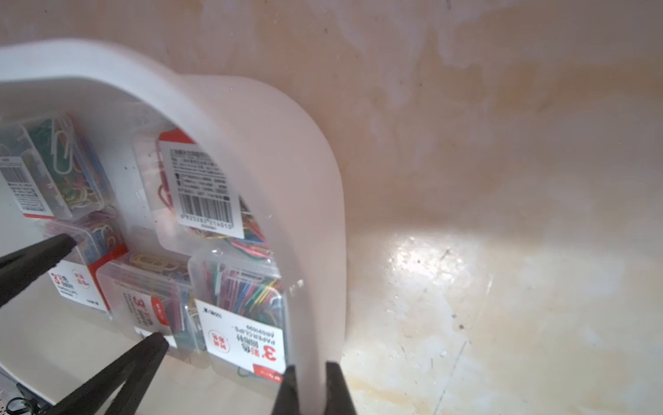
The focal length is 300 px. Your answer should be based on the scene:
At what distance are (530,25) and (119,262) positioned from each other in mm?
203

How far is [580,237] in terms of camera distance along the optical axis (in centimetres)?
10.0

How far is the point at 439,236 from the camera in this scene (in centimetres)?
11.5

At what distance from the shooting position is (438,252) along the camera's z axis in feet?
0.383

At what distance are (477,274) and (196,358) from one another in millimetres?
149

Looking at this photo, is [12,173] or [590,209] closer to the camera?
[590,209]

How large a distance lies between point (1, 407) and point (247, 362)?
2.597 feet

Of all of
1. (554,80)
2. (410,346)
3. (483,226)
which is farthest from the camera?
(410,346)

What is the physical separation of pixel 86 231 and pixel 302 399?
0.161 m

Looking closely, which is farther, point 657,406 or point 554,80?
point 657,406

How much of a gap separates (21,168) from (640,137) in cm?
25.5

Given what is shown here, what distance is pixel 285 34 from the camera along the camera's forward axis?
0.348 feet

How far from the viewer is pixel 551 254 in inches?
4.11

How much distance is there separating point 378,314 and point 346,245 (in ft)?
0.115

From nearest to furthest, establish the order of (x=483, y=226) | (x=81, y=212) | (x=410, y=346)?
(x=483, y=226) < (x=410, y=346) < (x=81, y=212)

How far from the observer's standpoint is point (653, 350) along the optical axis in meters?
0.105

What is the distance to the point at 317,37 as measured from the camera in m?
0.103

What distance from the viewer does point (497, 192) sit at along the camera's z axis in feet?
0.337

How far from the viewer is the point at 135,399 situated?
13.5 cm

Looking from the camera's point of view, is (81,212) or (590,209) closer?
(590,209)

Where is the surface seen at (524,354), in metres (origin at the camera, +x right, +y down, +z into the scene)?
(0.075, 0.055, 0.121)

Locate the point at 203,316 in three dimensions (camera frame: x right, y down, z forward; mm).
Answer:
(-62, 50, 139)

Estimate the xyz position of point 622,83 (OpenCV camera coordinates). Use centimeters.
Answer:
(7.5, -2.9, 8.4)
